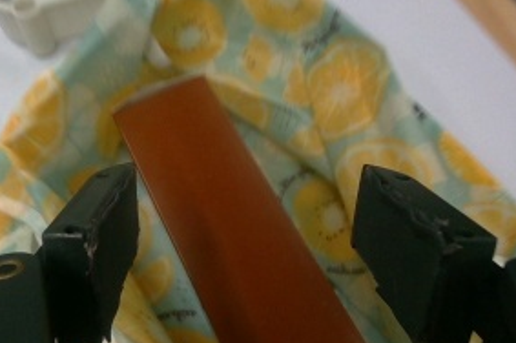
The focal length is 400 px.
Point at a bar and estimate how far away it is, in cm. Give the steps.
Position in the image: (232, 230)
Opposite edges: (195, 288), (294, 229)
Size in pixels = √((294 − 195)² + (288 − 229)²) = 115 px
True size ≈ 4.7 cm
Depth = focal length × true size / size in pixels = 400 × 4.7 / 115 = 16.3 cm
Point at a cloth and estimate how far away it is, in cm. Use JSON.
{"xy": [358, 84], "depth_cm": 19.2}
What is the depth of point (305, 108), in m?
0.215
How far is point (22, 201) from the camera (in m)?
0.191
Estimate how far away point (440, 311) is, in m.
0.070
